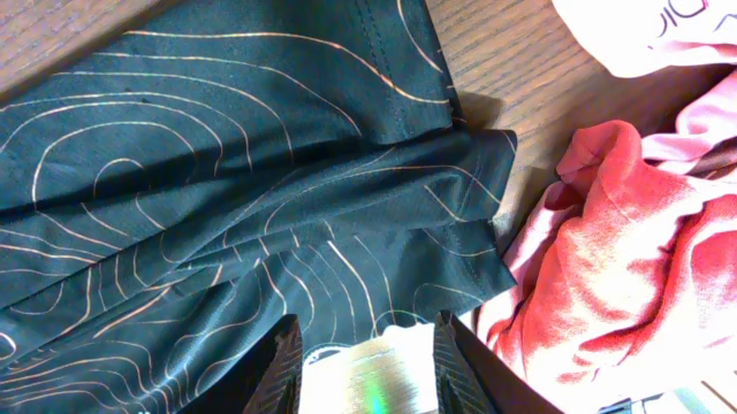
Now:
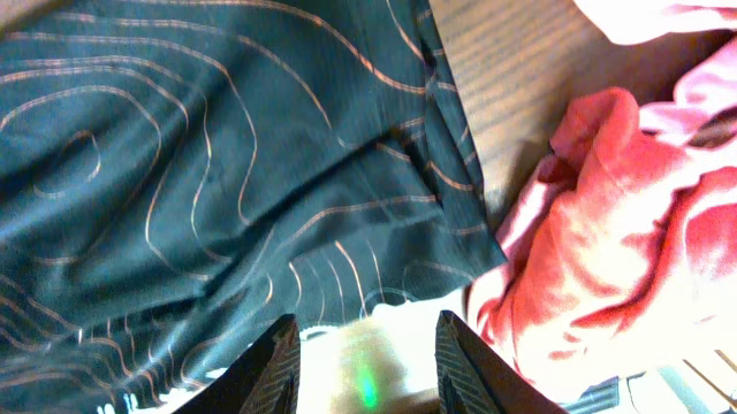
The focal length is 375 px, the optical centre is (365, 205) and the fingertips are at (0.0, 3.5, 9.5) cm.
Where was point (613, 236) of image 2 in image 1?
[619, 261]
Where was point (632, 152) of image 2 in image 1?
[636, 180]
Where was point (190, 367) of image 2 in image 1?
[205, 384]
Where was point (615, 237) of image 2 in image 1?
[621, 262]
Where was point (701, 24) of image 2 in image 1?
[701, 59]
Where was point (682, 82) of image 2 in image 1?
[684, 113]
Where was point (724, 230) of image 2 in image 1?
[729, 257]
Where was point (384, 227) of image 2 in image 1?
[394, 246]
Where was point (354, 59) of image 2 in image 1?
[374, 77]
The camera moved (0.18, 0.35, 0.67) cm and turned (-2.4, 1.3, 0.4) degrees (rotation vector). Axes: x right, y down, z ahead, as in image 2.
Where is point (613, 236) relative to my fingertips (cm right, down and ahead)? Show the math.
Match in image 1: (619, 261)
Lens distortion: small
With the camera's turn undone = (619, 261) rotated by (2.4, -1.3, -0.4) degrees = (606, 243)
Shift in x = 606 - 613 = -7 px, too small to triangulate
Depth ≈ 14.3 cm
Right of the camera = (x - centre x) * depth / focal length = (613 - 365) * 14.3 / 375 = 9.5 cm
Down from the camera = (y - centre y) * depth / focal length = (236 - 205) * 14.3 / 375 = 1.2 cm
Offset = (right, down, depth) - fingertips = (9.5, 1.2, 14.3) - (0.0, 3.5, 9.5) = (9.5, -2.3, 4.8) cm
Between the fingers? no
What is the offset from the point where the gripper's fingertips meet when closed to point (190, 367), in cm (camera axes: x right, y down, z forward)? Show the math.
Match in image 1: (205, 384)
Lens distortion: small
With the camera's turn undone = (205, 384) rotated by (2.4, -1.3, -0.4) degrees = (199, 368)
Shift in x = 199 - 190 = 9 px, too small to triangulate
Depth ≈ 22.0 cm
Right of the camera ≈ -10.4 cm
Down from the camera ≈ 9.6 cm
Offset = (right, down, depth) - fingertips = (-10.4, 9.6, 22.0) - (0.0, 3.5, 9.5) = (-10.4, 6.1, 12.5) cm
Between the fingers? no
